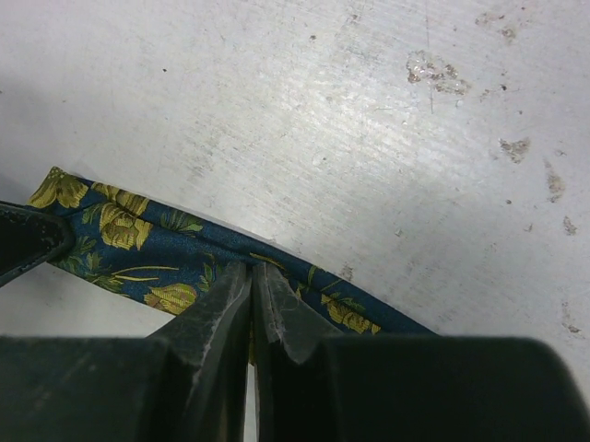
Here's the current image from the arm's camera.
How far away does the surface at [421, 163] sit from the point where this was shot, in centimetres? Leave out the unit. 14.1
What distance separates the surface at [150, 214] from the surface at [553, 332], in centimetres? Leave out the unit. 14.9
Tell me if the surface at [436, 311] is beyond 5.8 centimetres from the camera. yes
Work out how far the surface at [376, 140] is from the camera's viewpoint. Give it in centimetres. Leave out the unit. 14.4
